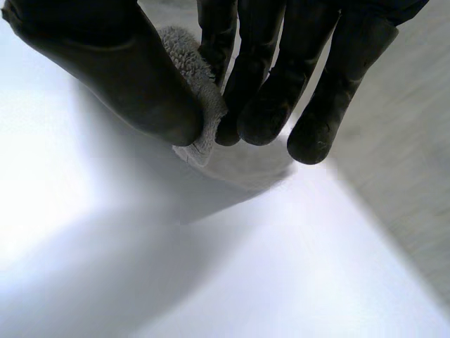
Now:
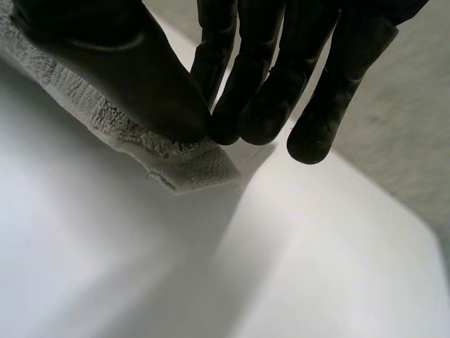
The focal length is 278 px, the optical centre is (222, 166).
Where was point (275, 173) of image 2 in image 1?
[315, 278]
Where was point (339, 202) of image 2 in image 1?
[384, 325]
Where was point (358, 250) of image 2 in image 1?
out of view
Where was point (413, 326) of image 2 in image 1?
out of view
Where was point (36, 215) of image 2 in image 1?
out of view
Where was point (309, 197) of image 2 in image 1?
[350, 320]
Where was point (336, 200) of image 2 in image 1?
[381, 321]
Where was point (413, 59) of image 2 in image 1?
out of view
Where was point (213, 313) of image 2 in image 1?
out of view
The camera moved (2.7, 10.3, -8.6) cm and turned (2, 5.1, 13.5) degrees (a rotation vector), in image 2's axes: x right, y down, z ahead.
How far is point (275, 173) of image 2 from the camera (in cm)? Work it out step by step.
Same point in image 1: (315, 278)
Lens distortion: small
Corrected for the turn = (315, 278) rotated by (-2, -5.1, -13.5) degrees = (313, 264)
Disparity in y = 264 - 173 = 91 px
Pixels from centre = 264 - 166 = 98 px
Depth = (focal length · move down - pixels from centre · move ahead) / disparity = (278 · 10.3 - 98 · (-8.6)) / 91 = (2863.4 - (-842.8)) / 91 = 3706.2 / 91 = 40.7 cm
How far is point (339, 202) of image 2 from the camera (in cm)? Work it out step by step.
Same point in image 1: (384, 325)
Lens distortion: small
Corrected for the turn = (384, 325) rotated by (-2, -5.1, -13.5) degrees = (387, 291)
Disparity in y = 291 - 202 = 89 px
Pixels from centre = 291 - 166 = 125 px
Depth = (focal length · move down - pixels from centre · move ahead) / disparity = (278 · 10.3 - 125 · (-8.6)) / 89 = (2863.4 - (-1075)) / 89 = 3938.4 / 89 = 44.3 cm
